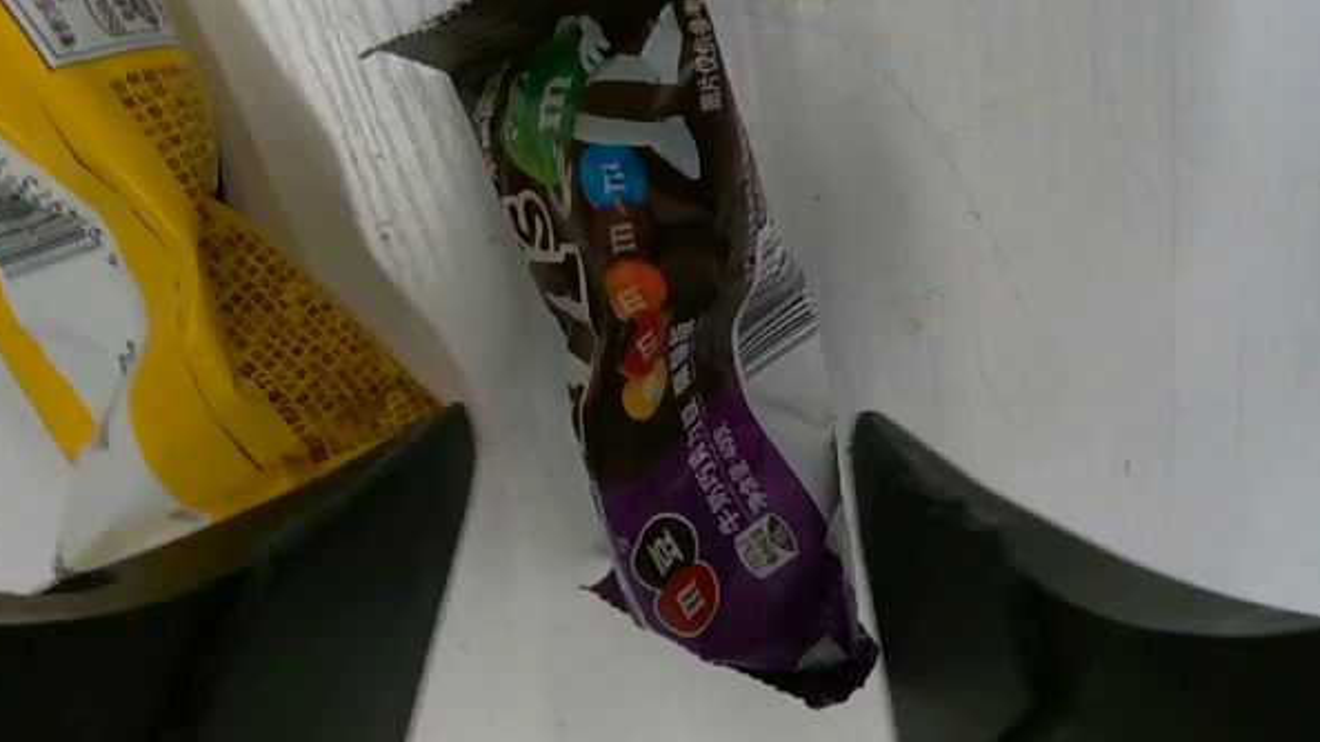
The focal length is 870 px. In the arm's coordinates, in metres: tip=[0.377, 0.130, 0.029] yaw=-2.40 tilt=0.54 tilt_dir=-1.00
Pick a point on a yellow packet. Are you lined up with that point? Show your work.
Yellow packet: pixel (194, 374)
Where the gripper would land: (659, 427)
Error right in the picture ≈ -0.065 m
Error up in the picture ≈ 0.020 m
Picture right, in the arm's axes = (cos(yaw), sin(yaw)) = (cos(-2.40), sin(-2.40)) = (-0.737, -0.675)
Picture up, in the arm's axes = (-sin(yaw), cos(yaw)) = (0.675, -0.737)
Move = error right × picture right + error up × picture up = -0.065 × (-0.737, -0.675) + 0.020 × (0.675, -0.737) = (0.061, 0.029) m
New position = tip + move = (0.377, 0.130) + (0.061, 0.029) = (0.438, 0.159) m
Length of the move = √(0.061² + 0.029²) = 0.068 m
Lined up (within 0.02 m)? 0.068 ≥ 0.02, so no
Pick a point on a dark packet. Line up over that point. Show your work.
Dark packet: pixel (585, 67)
Where the gripper would land: (659, 427)
Error right in the picture ≈ -0.010 m
Error up in the picture ≈ 0.061 m
Picture right, in the arm's axes = (cos(yaw), sin(yaw)) = (cos(-2.40), sin(-2.40)) = (-0.737, -0.675)
Picture up, in the arm's axes = (-sin(yaw), cos(yaw)) = (0.675, -0.737)
Move = error right × picture right + error up × picture up = -0.010 × (-0.737, -0.675) + 0.061 × (0.675, -0.737) = (0.049, -0.038) m
New position = tip + move = (0.377, 0.130) + (0.049, -0.038) = (0.426, 0.092) m
Length of the move = √(0.049² + (-0.038)²) = 0.062 m
Lined up already (within 0.02 m)? 0.062 ≥ 0.02, so no
